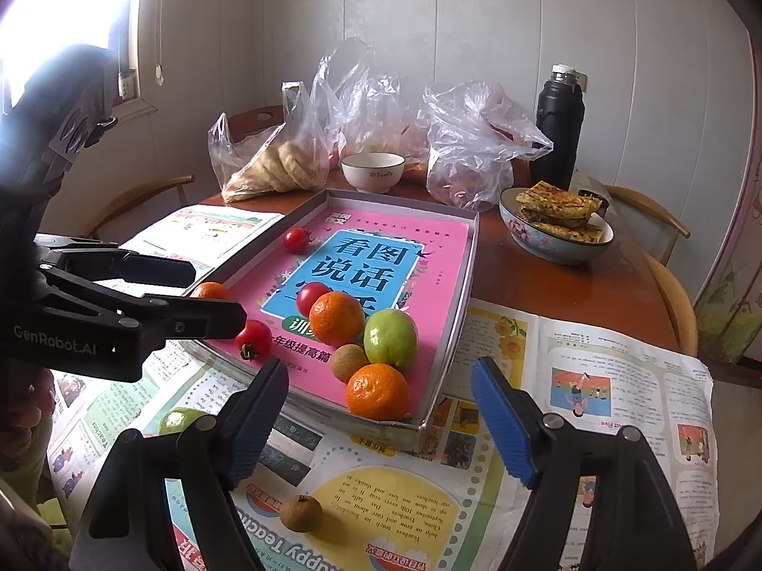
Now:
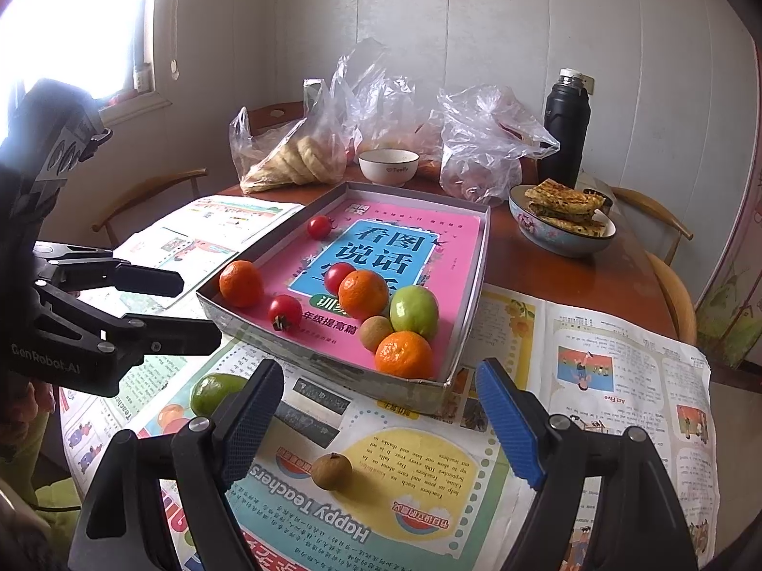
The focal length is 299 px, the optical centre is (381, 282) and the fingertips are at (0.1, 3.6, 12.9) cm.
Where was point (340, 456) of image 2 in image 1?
[309, 499]
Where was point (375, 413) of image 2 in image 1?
[349, 450]
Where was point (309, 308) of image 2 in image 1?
[281, 332]
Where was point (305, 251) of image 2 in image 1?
[281, 267]
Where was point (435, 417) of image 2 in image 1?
[414, 454]
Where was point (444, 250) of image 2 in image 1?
[429, 263]
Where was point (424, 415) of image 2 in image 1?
[401, 452]
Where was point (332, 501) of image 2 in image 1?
[303, 541]
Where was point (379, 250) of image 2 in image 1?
[359, 264]
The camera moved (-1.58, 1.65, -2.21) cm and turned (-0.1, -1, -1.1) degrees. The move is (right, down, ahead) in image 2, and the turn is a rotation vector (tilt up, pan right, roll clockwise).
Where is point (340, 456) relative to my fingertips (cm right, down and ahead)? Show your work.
In image 1: (309, 499)
Lens distortion: too large to triangulate
Estimated depth ~ 15.0 cm
Right of the camera ~ -2.4 cm
Down from the camera ~ 10.1 cm
From the fingertips = (right, down, depth) - fingertips = (-2.4, 10.1, 15.0) - (0.1, 3.6, 12.9) = (-2.5, 6.5, 2.1) cm
Between the fingers? no
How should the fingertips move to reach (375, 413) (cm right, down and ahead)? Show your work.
In image 1: (349, 450)
Lens distortion: too large to triangulate
Estimated depth ~ 19.2 cm
Right of the camera ~ -0.4 cm
Down from the camera ~ 9.1 cm
From the fingertips = (right, down, depth) - fingertips = (-0.4, 9.1, 19.2) - (0.1, 3.6, 12.9) = (-0.5, 5.5, 6.3) cm
Between the fingers? no
